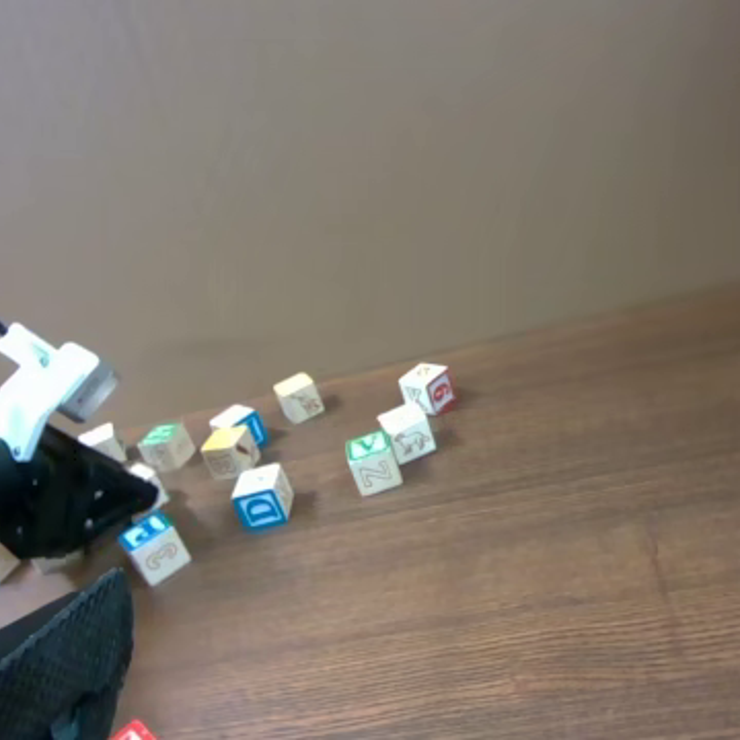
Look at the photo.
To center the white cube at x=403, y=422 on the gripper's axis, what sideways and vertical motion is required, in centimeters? 3.8 cm to the left; 16.2 cm down
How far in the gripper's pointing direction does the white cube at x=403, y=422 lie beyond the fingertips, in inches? 13.6 in
